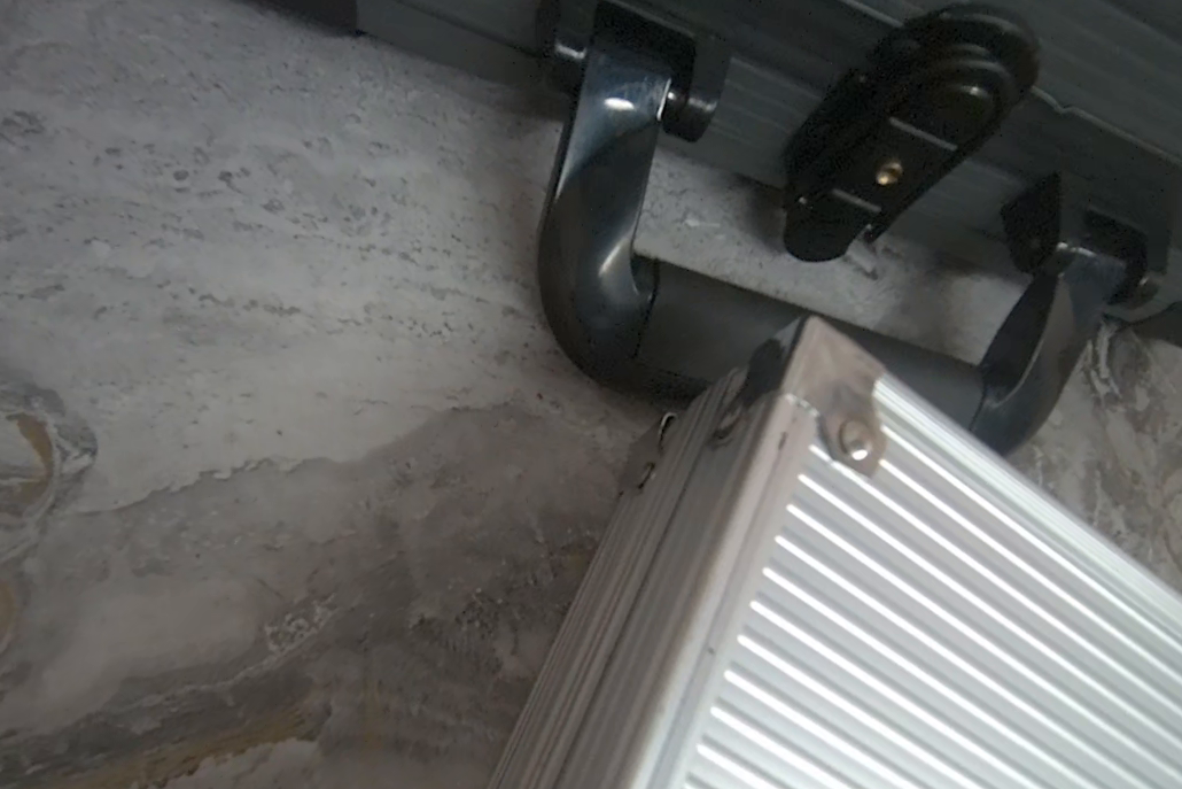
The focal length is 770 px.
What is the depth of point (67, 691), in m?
0.128
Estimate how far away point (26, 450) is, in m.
0.134
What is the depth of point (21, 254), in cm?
14.0
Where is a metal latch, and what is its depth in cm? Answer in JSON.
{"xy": [909, 111], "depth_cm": 15.1}
